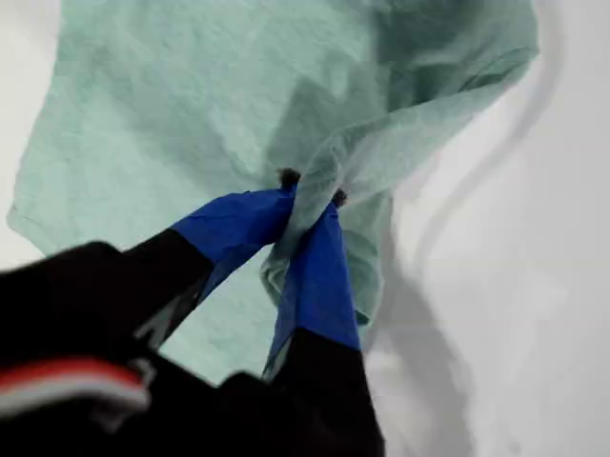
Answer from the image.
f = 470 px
Question: In this picture, how far from the camera is point x=295, y=102 (millimeters)? Number only.
Answer: 246

Question: How far does the camera sit from the tshirt at x=192, y=95 (millimeters)? Number only.
Answer: 265

Question: Find the distance between point x=45, y=79 and the camera. I need it in millimeters. Number only.
Answer: 297

